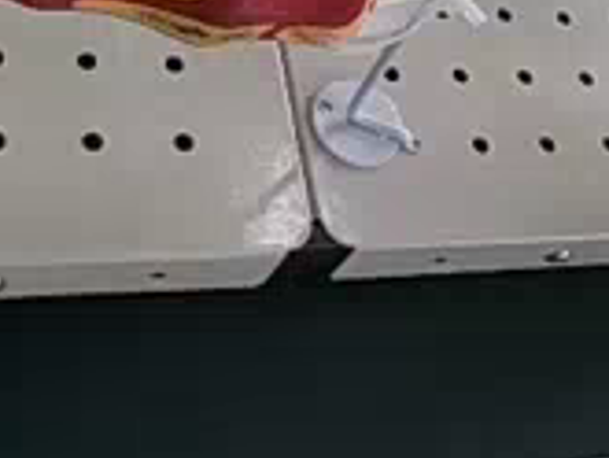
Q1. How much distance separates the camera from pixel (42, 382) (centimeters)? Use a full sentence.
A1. Measured from the camera, pixel (42, 382) is 24.9 centimeters away.

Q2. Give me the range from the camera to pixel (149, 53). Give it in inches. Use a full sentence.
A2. The distance between the lens and pixel (149, 53) is 10.2 inches.

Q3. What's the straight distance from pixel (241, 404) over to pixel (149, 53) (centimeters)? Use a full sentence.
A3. As the crow flies, pixel (241, 404) to pixel (149, 53) is 12.0 centimeters.

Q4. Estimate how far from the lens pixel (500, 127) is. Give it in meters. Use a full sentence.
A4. Along the camera's viewing axis, pixel (500, 127) is 0.303 meters out.

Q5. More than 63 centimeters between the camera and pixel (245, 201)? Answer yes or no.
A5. no

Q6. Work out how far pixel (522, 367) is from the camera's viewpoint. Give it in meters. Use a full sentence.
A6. Along the camera's viewing axis, pixel (522, 367) is 0.312 meters out.

